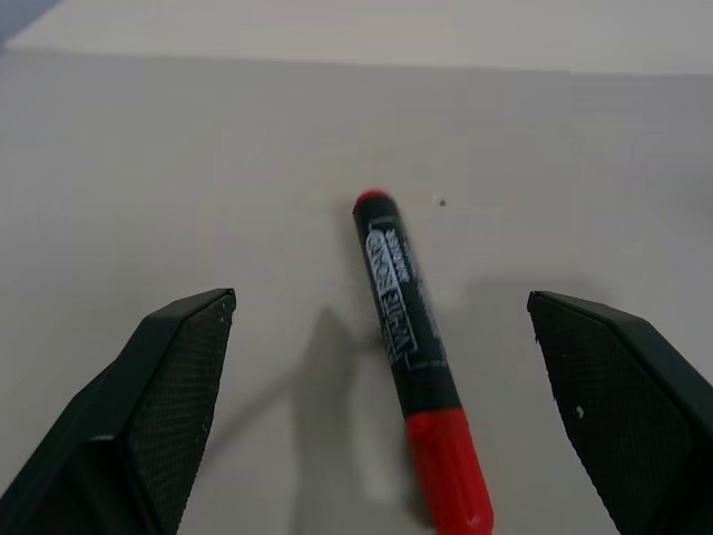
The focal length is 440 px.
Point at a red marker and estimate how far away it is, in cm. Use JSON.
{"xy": [451, 478], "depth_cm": 11.7}
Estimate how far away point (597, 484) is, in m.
0.075
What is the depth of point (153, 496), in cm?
6.3
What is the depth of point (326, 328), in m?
0.153
